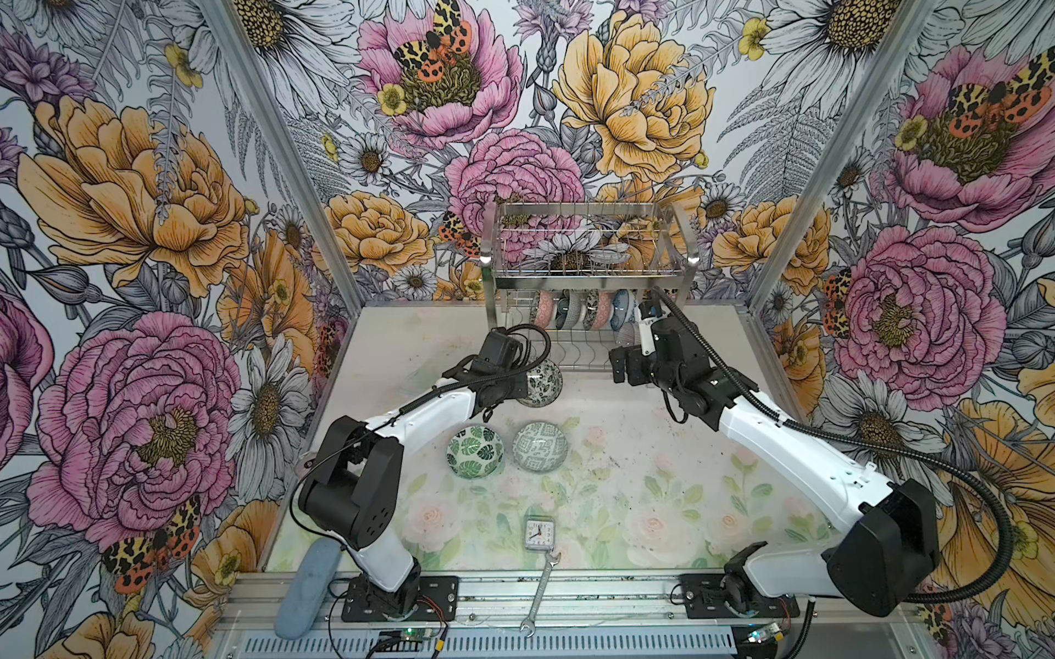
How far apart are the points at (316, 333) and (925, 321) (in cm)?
127.8
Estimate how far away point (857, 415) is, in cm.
89.2
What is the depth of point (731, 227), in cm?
108.6
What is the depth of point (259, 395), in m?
0.835
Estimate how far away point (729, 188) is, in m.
1.005
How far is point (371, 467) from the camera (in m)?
0.464
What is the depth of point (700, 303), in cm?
128.2
